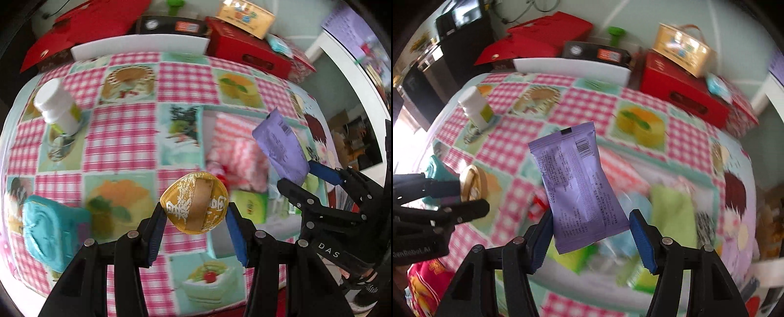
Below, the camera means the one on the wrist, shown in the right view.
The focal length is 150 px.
<question>Can you tell how far the purple sachet near (579, 185) is from the camera?</question>
<answer>11.2 cm</answer>
<question>Can you tell how far the surface at (653, 181) is from the camera?</question>
<answer>23.6 cm</answer>
<question>What is the distance between the camera and the surface at (589, 45)?</question>
<answer>30.8 cm</answer>
<question>how far apart the surface at (558, 99) and the purple sachet near (579, 185)</question>
<answer>27.6 cm</answer>
